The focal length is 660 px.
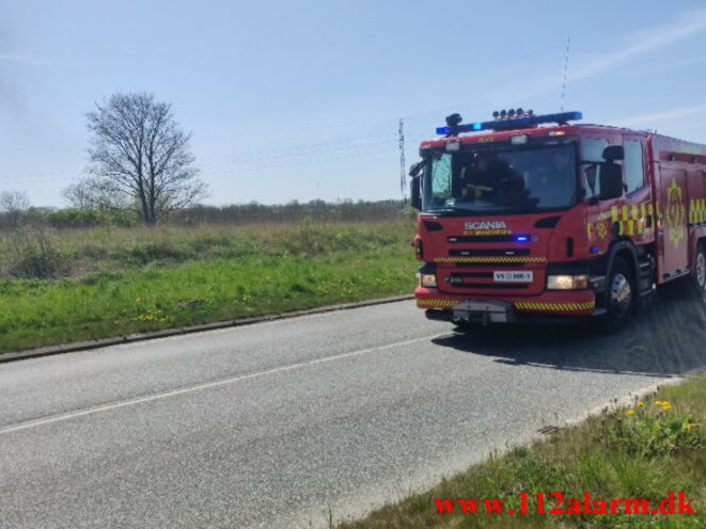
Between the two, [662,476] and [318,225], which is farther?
[318,225]

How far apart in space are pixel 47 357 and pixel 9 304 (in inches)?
161

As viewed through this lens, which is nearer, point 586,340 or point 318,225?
point 586,340

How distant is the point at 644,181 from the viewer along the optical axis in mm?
9894

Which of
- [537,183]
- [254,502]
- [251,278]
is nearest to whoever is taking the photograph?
[254,502]

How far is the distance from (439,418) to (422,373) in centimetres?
170

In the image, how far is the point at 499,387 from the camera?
6.68 metres

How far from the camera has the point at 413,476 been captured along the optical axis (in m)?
4.46

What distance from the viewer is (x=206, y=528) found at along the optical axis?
3.85m

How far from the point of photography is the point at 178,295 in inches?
547

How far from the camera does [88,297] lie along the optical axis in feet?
45.8

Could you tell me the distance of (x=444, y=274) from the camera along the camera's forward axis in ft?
29.7

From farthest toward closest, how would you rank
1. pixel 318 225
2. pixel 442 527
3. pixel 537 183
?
pixel 318 225
pixel 537 183
pixel 442 527

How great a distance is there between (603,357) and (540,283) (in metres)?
1.17

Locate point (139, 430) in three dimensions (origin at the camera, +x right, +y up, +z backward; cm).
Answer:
(-189, -147, -580)

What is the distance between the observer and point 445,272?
9.06 metres

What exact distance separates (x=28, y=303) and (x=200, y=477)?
10100 millimetres

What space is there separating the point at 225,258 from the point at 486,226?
15.0m

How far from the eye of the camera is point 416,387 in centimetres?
681

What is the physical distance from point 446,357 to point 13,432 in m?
4.85

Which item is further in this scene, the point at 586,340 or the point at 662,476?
the point at 586,340

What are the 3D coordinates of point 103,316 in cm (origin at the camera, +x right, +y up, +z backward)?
(-461, -95, -1208)

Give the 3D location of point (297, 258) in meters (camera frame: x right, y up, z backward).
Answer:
(-1.92, 0.20, -22.70)
